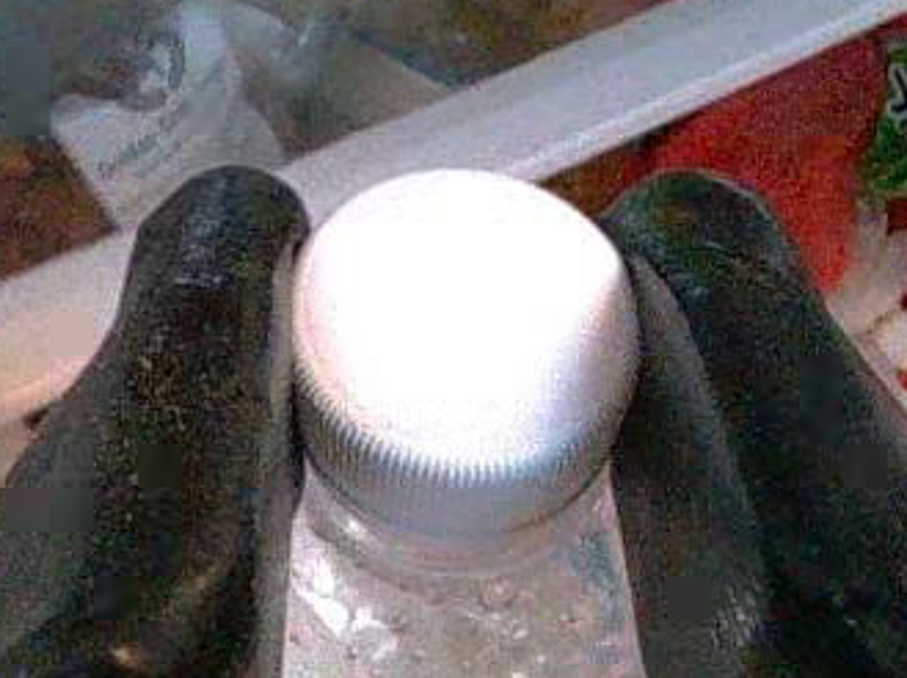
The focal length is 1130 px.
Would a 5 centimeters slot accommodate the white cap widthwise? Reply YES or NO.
YES
